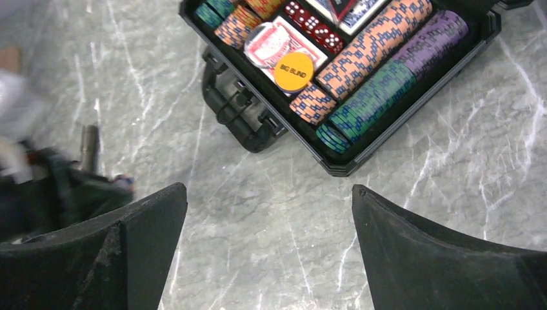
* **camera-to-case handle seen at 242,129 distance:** 0.352 metres.
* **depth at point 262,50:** 0.350 metres.
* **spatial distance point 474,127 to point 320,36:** 0.198 metres.
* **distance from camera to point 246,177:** 0.367 metres.
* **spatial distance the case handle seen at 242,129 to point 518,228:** 0.308 metres.
